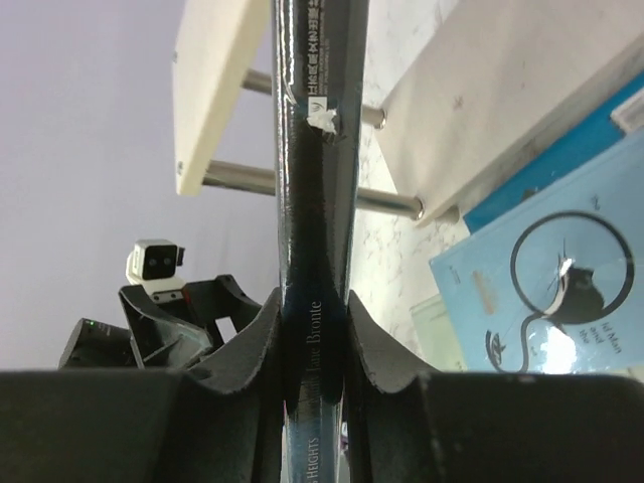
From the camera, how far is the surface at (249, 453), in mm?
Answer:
Approximately 69 millimetres
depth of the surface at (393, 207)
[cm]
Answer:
Approximately 46.2 centimetres
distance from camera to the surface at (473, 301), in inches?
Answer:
Approximately 14.9 inches
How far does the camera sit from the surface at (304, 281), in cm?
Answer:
Approximately 10.5 centimetres
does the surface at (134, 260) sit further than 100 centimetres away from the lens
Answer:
No
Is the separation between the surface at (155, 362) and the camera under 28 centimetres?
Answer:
No
